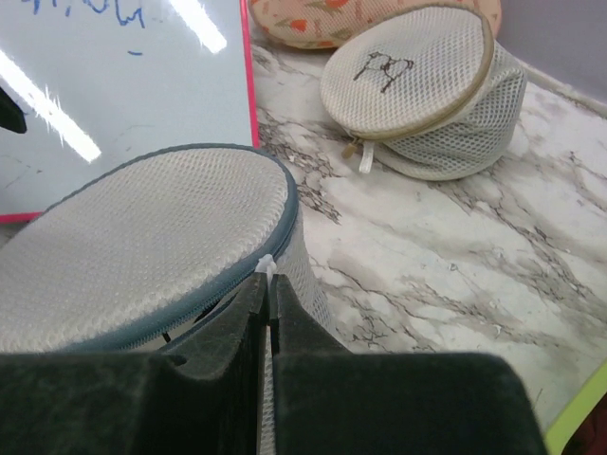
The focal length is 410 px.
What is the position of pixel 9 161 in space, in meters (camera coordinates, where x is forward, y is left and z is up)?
(0.329, 0.244, 0.055)

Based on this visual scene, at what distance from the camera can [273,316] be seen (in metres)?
0.103

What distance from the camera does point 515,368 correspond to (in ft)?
0.971

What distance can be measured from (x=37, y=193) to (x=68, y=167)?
0.108 feet

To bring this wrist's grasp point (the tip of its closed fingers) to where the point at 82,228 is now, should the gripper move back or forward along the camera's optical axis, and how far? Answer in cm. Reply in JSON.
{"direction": "forward", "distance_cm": 4.1}

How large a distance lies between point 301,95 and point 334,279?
0.243m

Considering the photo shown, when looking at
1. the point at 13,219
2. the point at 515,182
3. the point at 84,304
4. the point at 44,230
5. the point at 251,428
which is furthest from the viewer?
the point at 515,182

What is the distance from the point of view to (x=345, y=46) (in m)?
0.427

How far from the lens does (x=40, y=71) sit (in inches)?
13.45

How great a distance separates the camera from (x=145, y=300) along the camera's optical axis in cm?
14.2

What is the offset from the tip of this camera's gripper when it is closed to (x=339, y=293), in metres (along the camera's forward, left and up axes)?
(0.179, -0.041, -0.033)

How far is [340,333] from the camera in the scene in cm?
30.8

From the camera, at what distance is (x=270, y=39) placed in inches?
20.21

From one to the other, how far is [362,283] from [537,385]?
0.457 ft

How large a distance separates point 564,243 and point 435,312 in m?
0.142

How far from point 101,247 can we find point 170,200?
4.1cm

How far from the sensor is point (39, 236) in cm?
19.0

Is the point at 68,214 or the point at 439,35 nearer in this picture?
the point at 68,214

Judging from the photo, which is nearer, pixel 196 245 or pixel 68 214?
pixel 196 245

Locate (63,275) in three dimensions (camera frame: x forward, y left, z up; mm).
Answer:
(164, 99, -20)

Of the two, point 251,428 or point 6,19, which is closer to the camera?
point 251,428

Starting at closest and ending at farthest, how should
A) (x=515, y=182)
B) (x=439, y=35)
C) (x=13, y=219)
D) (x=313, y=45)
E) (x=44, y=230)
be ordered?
(x=44, y=230) < (x=13, y=219) < (x=439, y=35) < (x=515, y=182) < (x=313, y=45)

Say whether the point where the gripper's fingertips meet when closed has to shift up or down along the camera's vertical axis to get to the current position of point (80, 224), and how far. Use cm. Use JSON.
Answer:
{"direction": "up", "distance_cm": 2.1}

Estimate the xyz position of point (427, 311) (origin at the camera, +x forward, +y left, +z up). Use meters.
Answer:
(0.321, -0.095, -0.065)

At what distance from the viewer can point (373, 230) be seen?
365 millimetres

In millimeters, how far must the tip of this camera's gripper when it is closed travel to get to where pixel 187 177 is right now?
92

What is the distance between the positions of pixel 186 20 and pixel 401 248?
279 millimetres
